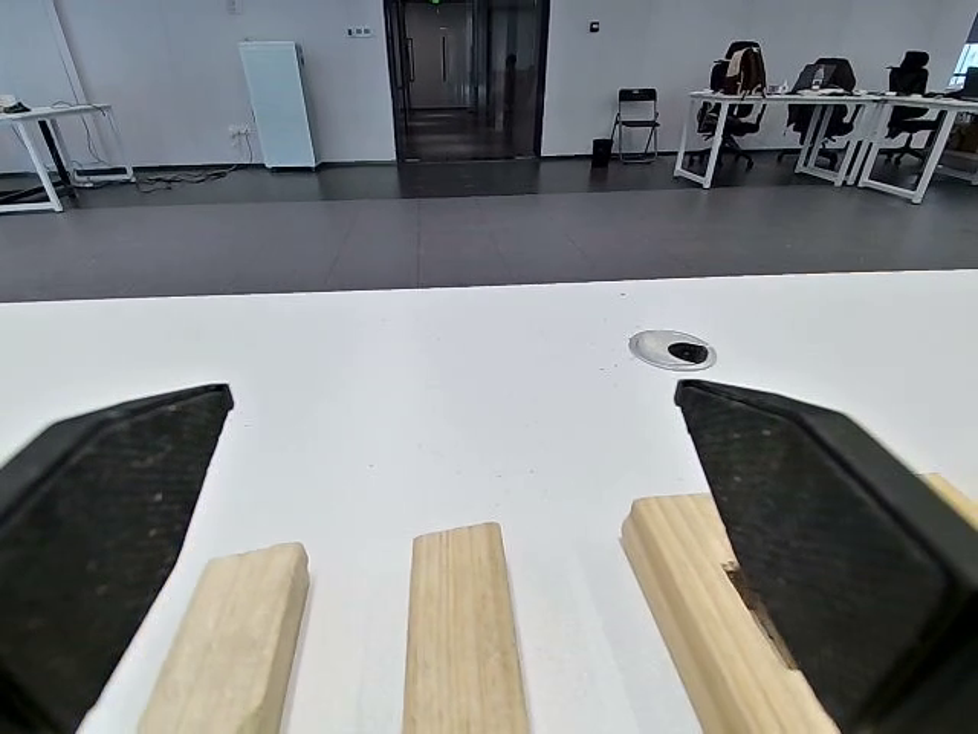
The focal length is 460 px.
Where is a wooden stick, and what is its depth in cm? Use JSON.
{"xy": [222, 681], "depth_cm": 14.9}
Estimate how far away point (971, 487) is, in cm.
23.7
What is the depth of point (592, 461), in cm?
25.3
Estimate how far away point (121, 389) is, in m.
0.32
